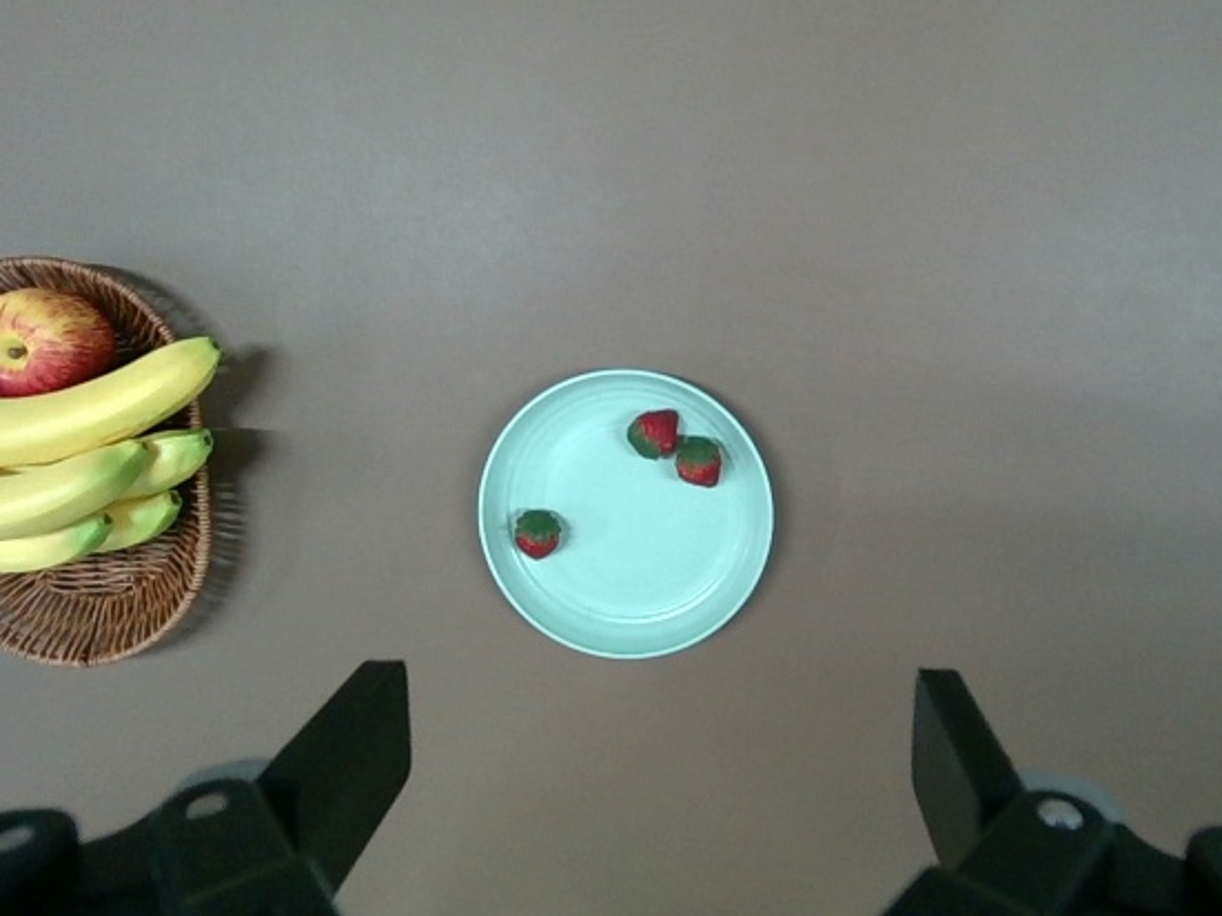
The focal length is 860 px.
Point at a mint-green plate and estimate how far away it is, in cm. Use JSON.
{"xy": [657, 560], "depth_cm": 60.1}
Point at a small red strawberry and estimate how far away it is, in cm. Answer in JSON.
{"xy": [653, 433], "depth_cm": 57.1}
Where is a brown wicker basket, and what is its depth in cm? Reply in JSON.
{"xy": [96, 611], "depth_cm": 60.7}
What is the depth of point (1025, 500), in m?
0.597
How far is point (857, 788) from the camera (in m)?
0.620
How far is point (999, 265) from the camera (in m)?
0.581
